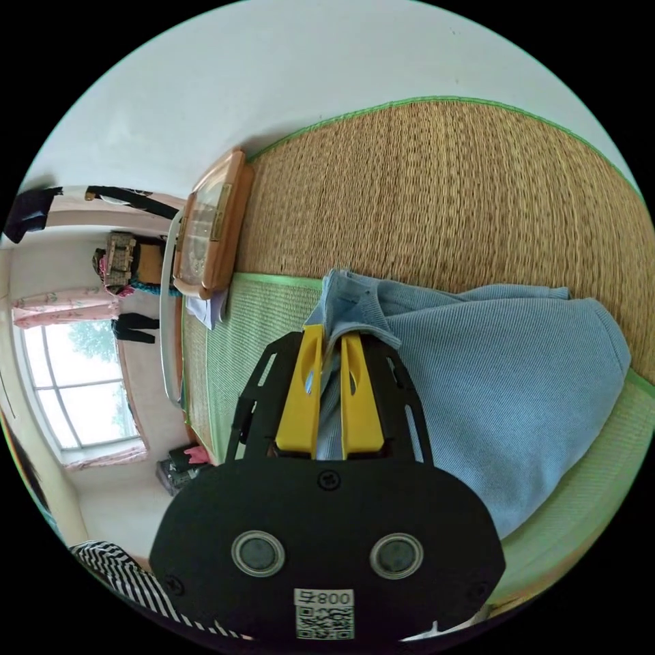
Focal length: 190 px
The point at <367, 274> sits 8 in from the camera.
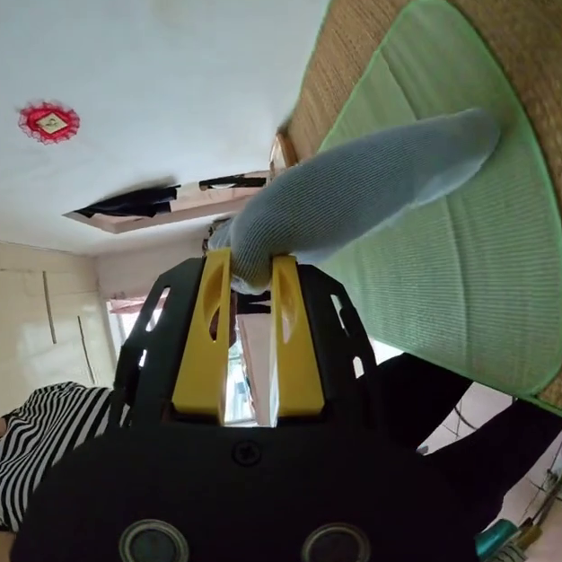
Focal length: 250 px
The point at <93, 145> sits 34 in from the camera.
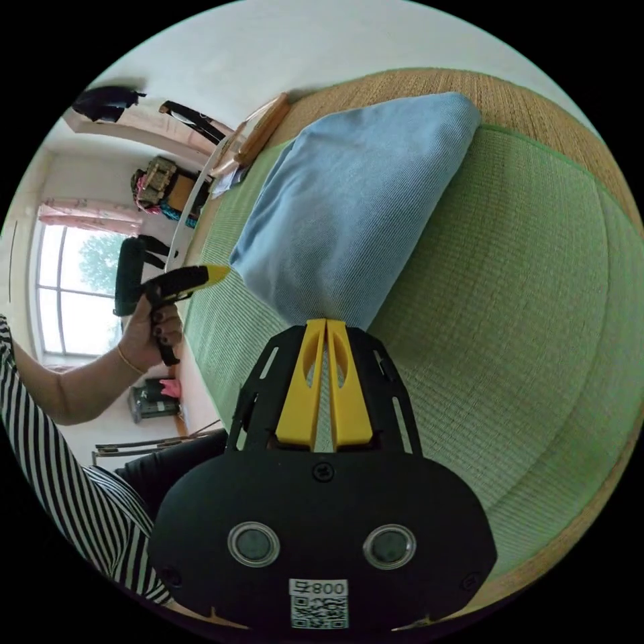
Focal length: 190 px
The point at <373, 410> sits 3 in from the camera.
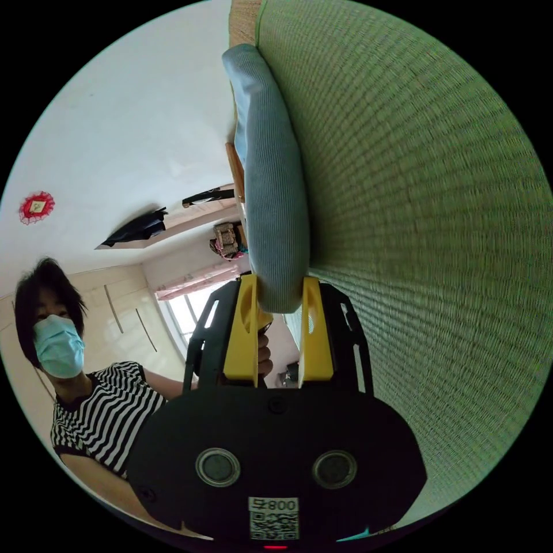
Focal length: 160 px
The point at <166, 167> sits 22 in from the camera.
